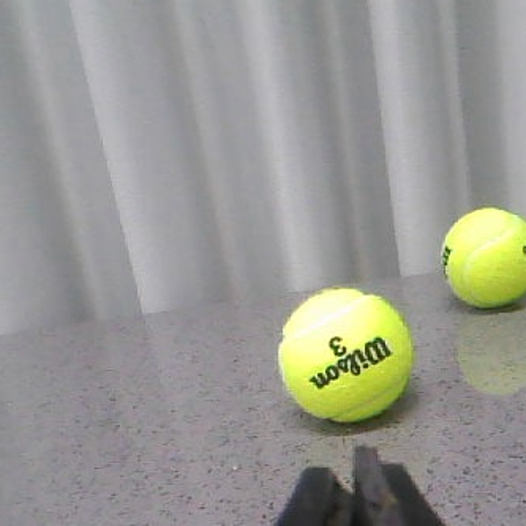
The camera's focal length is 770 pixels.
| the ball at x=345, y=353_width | 64 mm |
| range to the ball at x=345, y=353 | 366 mm |
